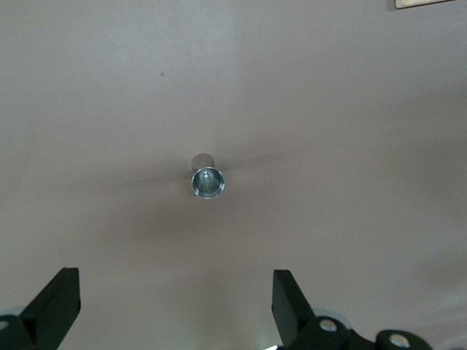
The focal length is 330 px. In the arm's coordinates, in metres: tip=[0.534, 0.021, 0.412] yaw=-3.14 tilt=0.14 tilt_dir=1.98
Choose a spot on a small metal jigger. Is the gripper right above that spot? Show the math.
Small metal jigger: pixel (208, 181)
Spot straight below the gripper: (179, 135)
Gap right in the image ≈ 0.043 m
Gap up in the image ≈ -0.063 m
Image right, in the arm's axes = (cos(yaw), sin(yaw)) = (cos(-3.14), sin(-3.14)) = (-1.000, -0.002)
Image up, in the arm's axes = (-sin(yaw), cos(yaw)) = (0.002, -1.000)
Move = gap right × image right + gap up × image up = 0.043 × (-1.000, -0.002) + (-0.063) × (0.002, -1.000) = (-0.043, 0.063) m
New position = tip + move = (0.534, 0.021) + (-0.043, 0.063) = (0.491, 0.084) m
Length of the move = √((-0.043)² + 0.063²) = 0.076 m
Lined up (within 0.02 m)? 0.076 ≥ 0.02, so no
